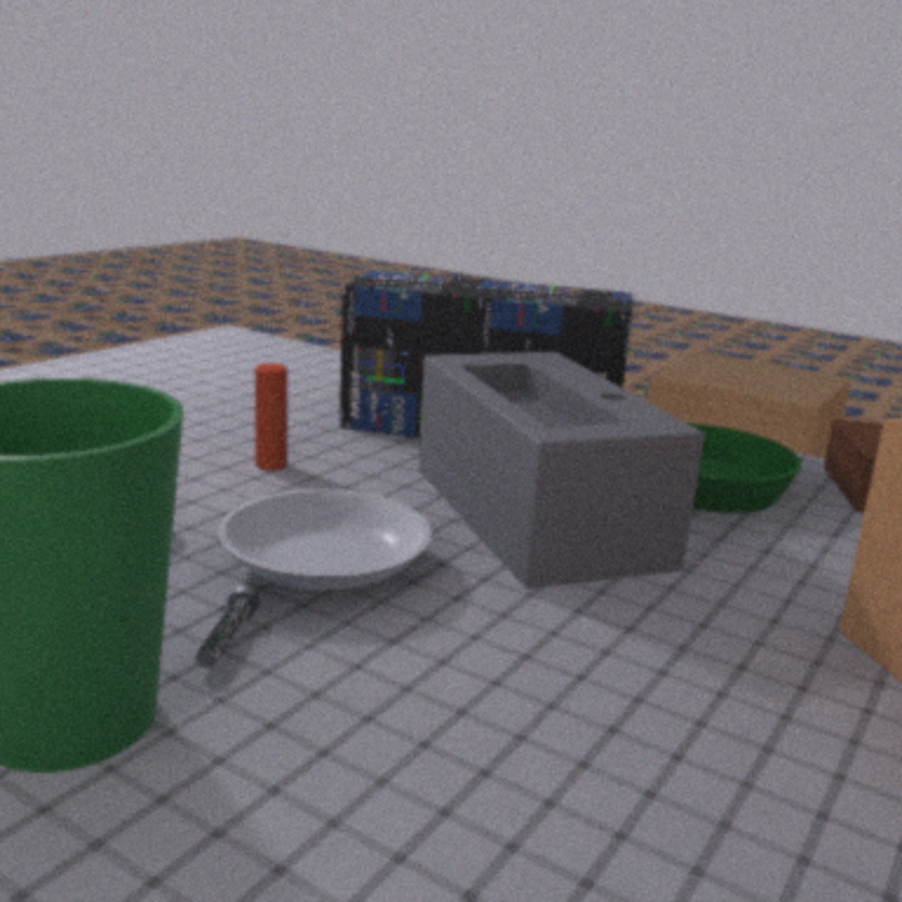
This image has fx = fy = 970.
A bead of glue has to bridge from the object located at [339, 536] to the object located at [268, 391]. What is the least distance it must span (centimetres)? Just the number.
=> 7.8
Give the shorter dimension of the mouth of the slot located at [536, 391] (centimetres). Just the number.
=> 4.1
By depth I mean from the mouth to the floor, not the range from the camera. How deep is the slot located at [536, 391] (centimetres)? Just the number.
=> 1.6
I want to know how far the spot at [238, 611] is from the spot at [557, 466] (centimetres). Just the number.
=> 14.8
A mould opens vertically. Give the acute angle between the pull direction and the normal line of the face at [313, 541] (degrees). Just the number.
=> 2
